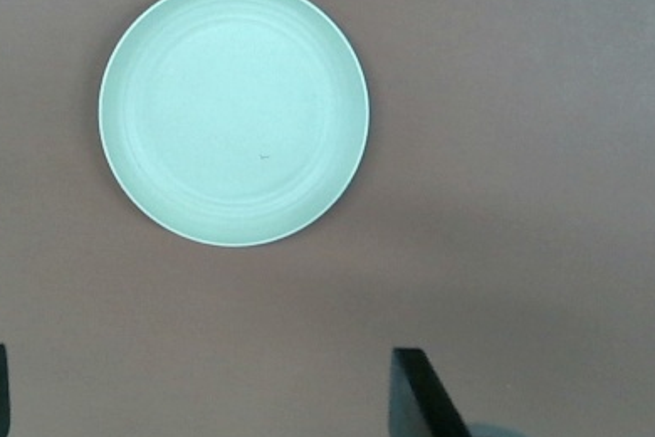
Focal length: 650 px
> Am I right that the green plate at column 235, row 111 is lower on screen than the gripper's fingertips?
No.
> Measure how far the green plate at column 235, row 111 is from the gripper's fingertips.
Around 15.8in to the green plate at column 235, row 111.
